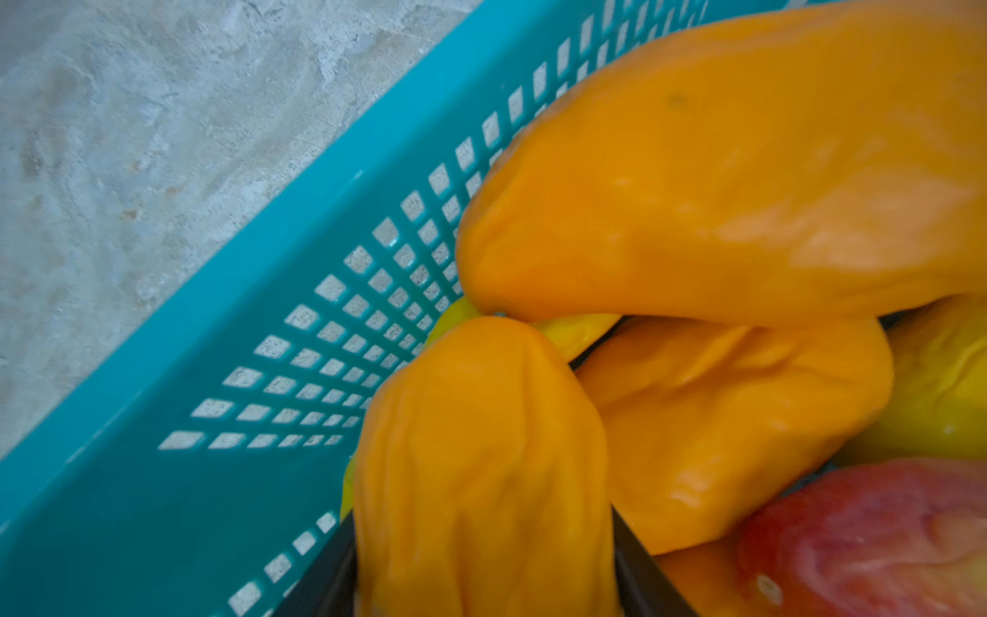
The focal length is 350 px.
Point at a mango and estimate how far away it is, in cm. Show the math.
Location: (480, 453)
Endpoints: (355, 470), (608, 465)
Span in pixels = √((608 - 355)² + (470 - 465)²) = 253 px
Actual span ≈ 5.3 cm
Distance from the camera = focal length · actual span / span in pixels = 350 · 5.3 / 253 = 7.3 cm
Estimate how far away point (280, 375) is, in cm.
10.7
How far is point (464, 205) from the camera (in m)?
0.117
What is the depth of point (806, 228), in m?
0.074
